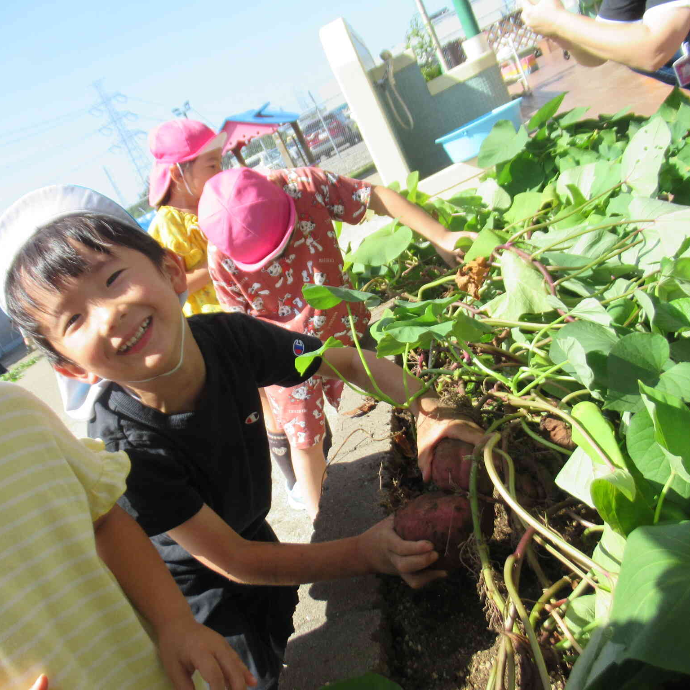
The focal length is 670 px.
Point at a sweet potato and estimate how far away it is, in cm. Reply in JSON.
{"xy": [441, 524], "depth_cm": 70.6}
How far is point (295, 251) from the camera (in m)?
1.247
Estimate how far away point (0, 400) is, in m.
0.729
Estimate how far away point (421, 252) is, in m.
1.293
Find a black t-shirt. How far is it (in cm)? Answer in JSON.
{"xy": [206, 438], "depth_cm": 87.0}
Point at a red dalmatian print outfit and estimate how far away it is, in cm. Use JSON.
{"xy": [289, 283], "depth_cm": 125.5}
